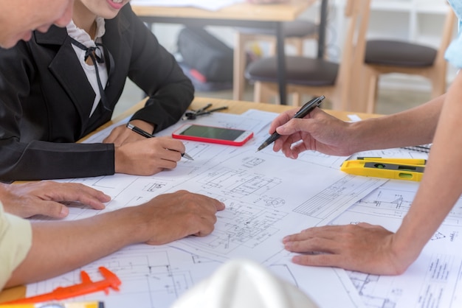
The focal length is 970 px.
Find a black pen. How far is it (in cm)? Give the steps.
Location: (150, 135)
Edge pixels: (127, 124), (193, 159)
Span in the image = √((193 - 127)² + (159 - 124)²) = 75 px
True span ≈ 12.7 cm
Distance from the camera = focal length × true span / span in the image = 970 × 12.7 / 75 = 164.3 cm
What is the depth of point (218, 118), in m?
1.75
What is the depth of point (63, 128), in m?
1.62
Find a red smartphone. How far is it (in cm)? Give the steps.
Location: (212, 134)
Edge pixels: (173, 132), (251, 137)
Span in the image = √((251 - 173)² + (137 - 132)²) = 78 px
True span ≈ 13.2 cm
Distance from the camera = focal length × true span / span in the image = 970 × 13.2 / 78 = 164.2 cm
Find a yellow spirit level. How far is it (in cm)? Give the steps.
Location: (386, 168)
Edge pixels: (341, 166), (424, 169)
Span in the image = √((424 - 341)² + (169 - 166)²) = 83 px
True span ≈ 12.9 cm
Distance from the camera = focal length × true span / span in the image = 970 × 12.9 / 83 = 150.8 cm
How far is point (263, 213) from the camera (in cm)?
135.9
